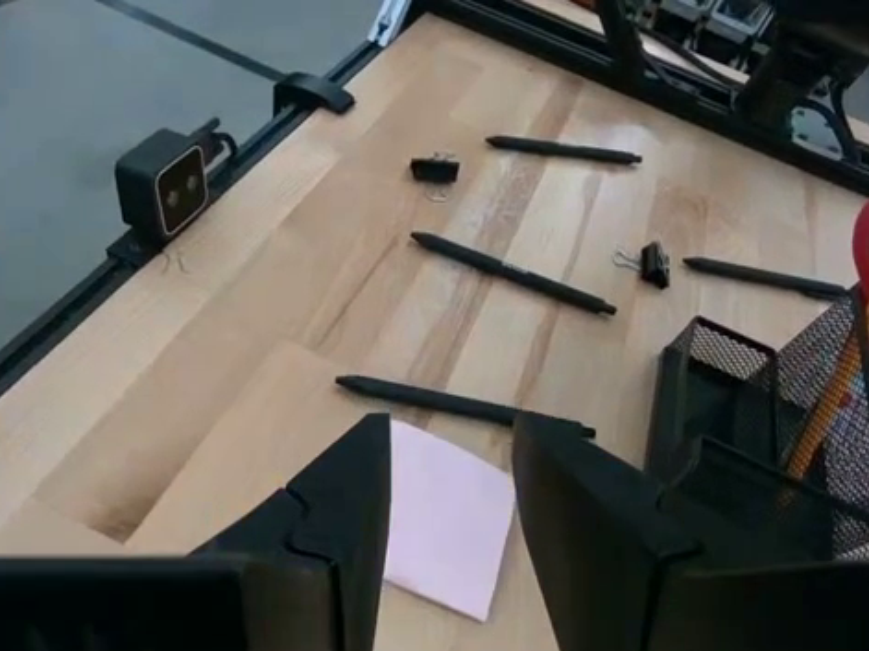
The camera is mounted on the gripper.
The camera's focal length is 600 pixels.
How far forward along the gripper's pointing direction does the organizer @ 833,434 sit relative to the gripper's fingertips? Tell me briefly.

16.5 centimeters from the fingertips.

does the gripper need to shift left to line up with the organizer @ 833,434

No

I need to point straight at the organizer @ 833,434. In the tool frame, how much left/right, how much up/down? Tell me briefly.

Move the gripper 21.1 centimeters right and 9.6 centimeters down.

